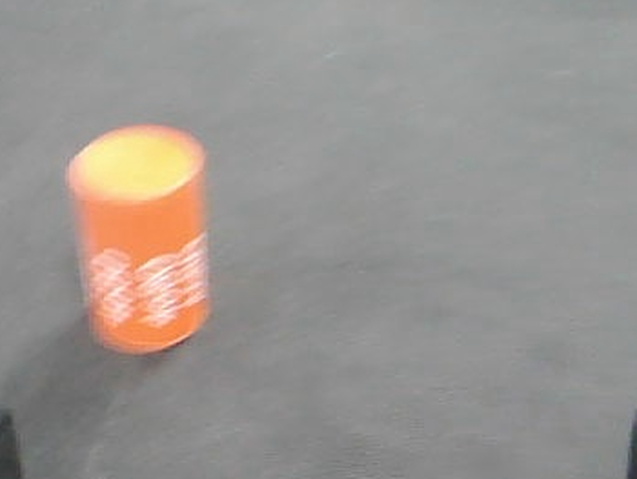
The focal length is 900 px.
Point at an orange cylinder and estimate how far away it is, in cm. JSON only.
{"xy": [137, 179], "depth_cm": 32.3}
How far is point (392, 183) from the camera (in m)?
0.460
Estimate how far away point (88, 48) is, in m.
0.553
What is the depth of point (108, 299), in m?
0.342
